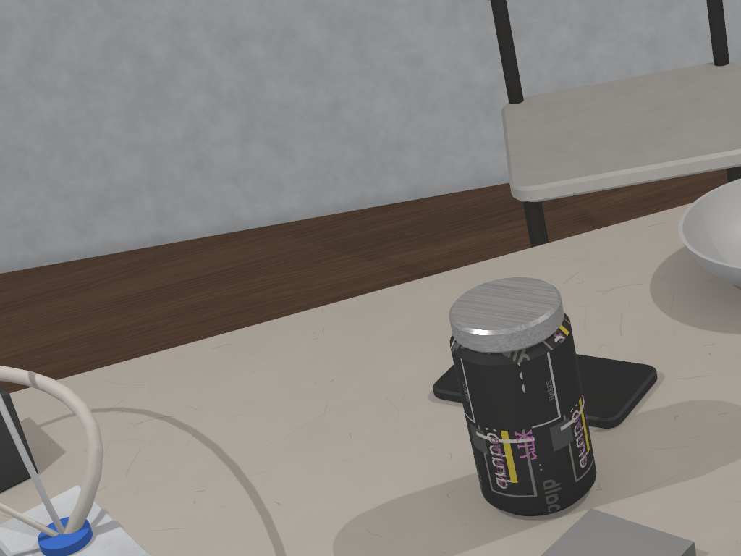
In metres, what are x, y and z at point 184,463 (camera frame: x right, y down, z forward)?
(-0.127, 0.126, 1.054)

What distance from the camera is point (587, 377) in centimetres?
102.8

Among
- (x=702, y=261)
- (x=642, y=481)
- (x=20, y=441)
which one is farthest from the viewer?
(x=702, y=261)

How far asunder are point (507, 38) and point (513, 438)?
200.6cm

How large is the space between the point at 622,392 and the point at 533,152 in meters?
1.68

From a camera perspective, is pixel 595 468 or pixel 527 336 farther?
pixel 595 468

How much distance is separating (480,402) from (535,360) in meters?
0.04

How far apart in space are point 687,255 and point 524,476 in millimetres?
334

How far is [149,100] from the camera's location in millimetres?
3638

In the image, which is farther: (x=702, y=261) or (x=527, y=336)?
(x=702, y=261)

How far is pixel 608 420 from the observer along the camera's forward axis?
3.216ft

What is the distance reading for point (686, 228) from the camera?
1.13 m

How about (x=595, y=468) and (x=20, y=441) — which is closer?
(x=20, y=441)

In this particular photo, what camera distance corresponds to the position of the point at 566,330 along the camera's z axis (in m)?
0.88

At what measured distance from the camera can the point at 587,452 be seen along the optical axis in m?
0.91

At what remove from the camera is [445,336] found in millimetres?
1135

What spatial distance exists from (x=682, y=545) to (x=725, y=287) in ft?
1.01

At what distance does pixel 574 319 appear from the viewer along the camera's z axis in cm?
111.7

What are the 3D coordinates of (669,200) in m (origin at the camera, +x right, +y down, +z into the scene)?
(0.663, -0.171, 3.433)

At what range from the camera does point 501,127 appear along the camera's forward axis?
11.935 ft

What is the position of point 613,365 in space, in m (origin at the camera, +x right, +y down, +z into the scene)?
(0.162, 0.059, 1.034)

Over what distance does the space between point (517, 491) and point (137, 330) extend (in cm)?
258.1

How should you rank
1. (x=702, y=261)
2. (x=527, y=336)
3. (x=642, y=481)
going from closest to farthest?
(x=527, y=336)
(x=642, y=481)
(x=702, y=261)
